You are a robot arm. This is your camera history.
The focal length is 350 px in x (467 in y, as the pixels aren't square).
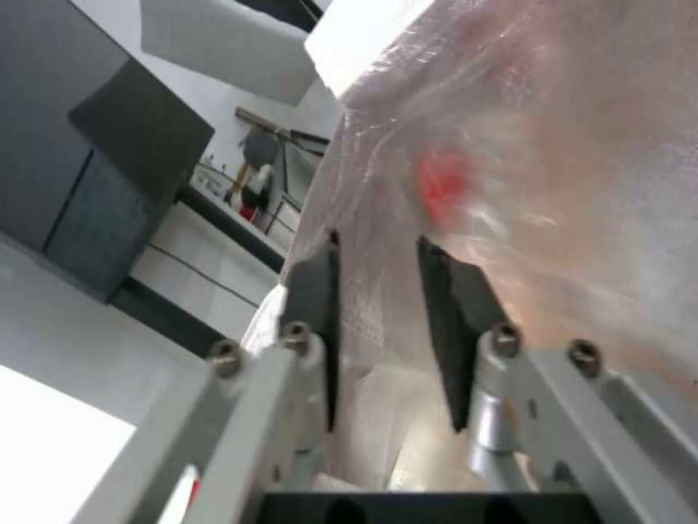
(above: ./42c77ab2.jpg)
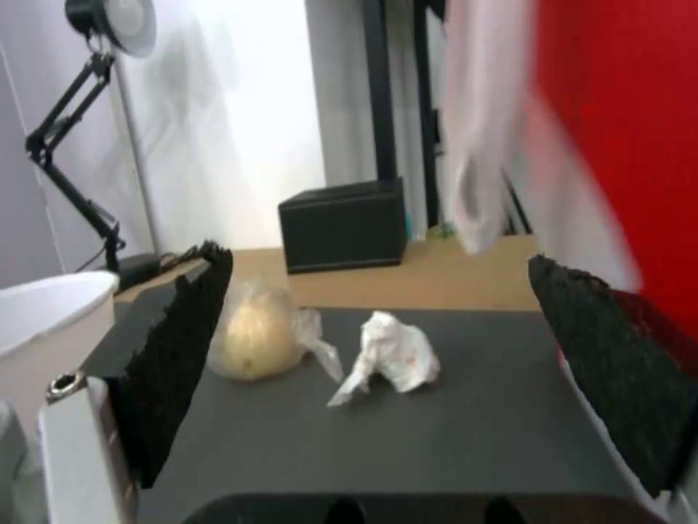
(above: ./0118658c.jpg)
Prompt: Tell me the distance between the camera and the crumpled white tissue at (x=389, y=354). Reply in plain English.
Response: The crumpled white tissue at (x=389, y=354) lies at roughly 0.31 m from the camera.

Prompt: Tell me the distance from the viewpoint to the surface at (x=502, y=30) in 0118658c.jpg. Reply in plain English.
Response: The depth of the surface at (x=502, y=30) in 0118658c.jpg is 0.11 m.

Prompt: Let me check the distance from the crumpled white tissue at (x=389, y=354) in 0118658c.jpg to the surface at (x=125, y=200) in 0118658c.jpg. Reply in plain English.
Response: The estimated distance from the surface at (x=125, y=200) in 0118658c.jpg to the crumpled white tissue at (x=389, y=354) in 0118658c.jpg is 0.90 m.

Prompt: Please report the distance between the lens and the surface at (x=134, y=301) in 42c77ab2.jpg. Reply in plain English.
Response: The estimated depth of the surface at (x=134, y=301) in 42c77ab2.jpg from the camera is 0.69 m.

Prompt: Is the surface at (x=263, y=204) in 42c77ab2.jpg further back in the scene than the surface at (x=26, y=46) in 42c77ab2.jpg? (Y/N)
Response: Y

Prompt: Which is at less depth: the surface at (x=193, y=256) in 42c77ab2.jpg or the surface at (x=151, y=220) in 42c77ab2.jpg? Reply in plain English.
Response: Of the surface at (x=151, y=220) in 42c77ab2.jpg and the surface at (x=193, y=256) in 42c77ab2.jpg, the one nearer the lens is the surface at (x=151, y=220) in 42c77ab2.jpg.

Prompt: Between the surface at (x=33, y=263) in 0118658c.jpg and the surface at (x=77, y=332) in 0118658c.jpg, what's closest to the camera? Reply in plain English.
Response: When the surface at (x=33, y=263) in 0118658c.jpg and the surface at (x=77, y=332) in 0118658c.jpg are compared by distance to the camera, the closer is the surface at (x=77, y=332) in 0118658c.jpg.

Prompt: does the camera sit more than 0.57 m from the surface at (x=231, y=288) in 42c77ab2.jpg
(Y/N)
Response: Y

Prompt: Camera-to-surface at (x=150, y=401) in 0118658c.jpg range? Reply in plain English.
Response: The camera is separated from the surface at (x=150, y=401) in 0118658c.jpg by 0.08 m.

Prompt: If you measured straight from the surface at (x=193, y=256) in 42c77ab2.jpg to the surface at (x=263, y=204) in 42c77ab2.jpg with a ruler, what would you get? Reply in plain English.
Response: The straight-line distance between the surface at (x=193, y=256) in 42c77ab2.jpg and the surface at (x=263, y=204) in 42c77ab2.jpg is 0.80 m.

